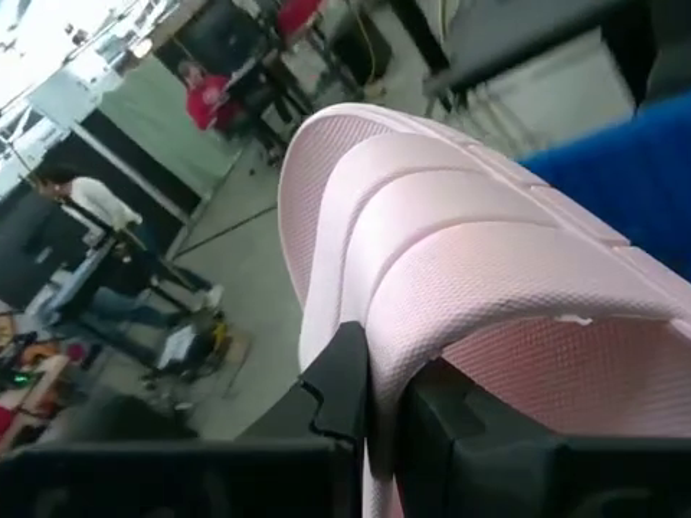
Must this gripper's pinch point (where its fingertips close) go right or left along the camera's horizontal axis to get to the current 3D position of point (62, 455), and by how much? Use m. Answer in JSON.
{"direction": "left", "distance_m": 0.027}

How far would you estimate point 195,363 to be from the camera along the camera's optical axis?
3435mm

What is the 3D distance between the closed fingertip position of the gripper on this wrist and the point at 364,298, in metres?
0.01

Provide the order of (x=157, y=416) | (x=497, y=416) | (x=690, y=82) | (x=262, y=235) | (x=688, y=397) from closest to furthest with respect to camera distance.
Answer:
(x=497, y=416)
(x=688, y=397)
(x=690, y=82)
(x=157, y=416)
(x=262, y=235)

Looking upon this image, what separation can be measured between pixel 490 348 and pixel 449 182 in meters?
0.05

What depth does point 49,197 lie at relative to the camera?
10.150ft

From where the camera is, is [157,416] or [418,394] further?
[157,416]

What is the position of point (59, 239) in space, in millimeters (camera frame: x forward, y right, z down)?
(3076, -1944, -133)

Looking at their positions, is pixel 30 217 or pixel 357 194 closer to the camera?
pixel 357 194

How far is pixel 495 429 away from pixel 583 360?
0.274ft

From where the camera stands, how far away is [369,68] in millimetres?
5090

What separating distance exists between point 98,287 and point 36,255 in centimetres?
43.0

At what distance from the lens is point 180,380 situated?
3486 millimetres

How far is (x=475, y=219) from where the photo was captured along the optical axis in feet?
0.37

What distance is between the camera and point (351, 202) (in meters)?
0.14

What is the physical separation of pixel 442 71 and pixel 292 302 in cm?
231.7

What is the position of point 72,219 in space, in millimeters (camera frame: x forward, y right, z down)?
(3148, -1895, -276)

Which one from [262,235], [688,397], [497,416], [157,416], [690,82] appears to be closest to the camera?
[497,416]

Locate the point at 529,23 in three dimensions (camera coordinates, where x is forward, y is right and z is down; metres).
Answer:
(0.902, 0.350, -0.450)

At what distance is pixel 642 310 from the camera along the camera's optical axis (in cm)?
9.0

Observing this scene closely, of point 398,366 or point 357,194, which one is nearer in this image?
point 398,366

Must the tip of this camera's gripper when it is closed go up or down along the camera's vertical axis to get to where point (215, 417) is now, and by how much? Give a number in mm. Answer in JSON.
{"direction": "down", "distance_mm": 984}

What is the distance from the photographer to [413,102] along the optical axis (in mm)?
3943

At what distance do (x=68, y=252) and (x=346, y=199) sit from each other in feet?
11.51

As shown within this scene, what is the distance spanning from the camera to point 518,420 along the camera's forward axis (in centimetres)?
6.4

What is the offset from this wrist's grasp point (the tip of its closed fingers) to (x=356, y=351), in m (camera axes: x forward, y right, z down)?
(-0.021, -0.004, -0.003)

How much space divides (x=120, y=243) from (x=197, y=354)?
0.98 m
